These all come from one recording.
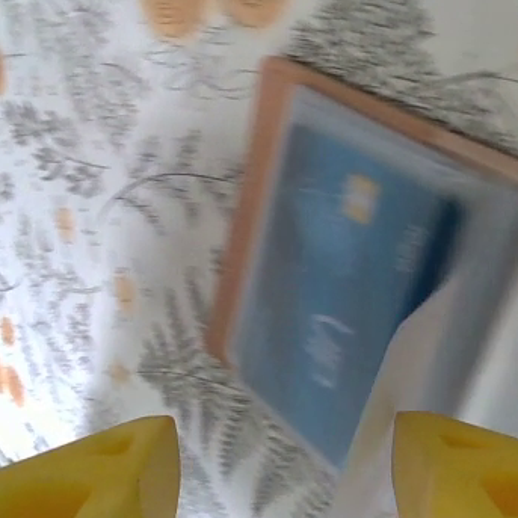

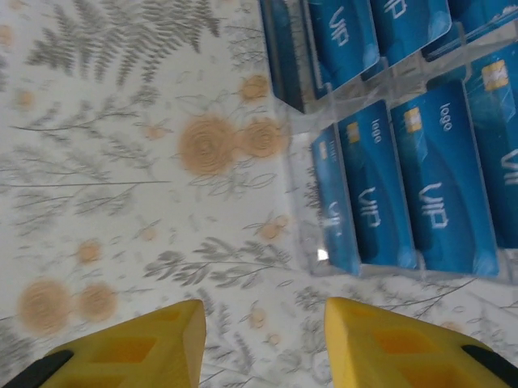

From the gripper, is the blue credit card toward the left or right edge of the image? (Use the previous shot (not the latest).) right
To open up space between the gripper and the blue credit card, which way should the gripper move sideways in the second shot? left
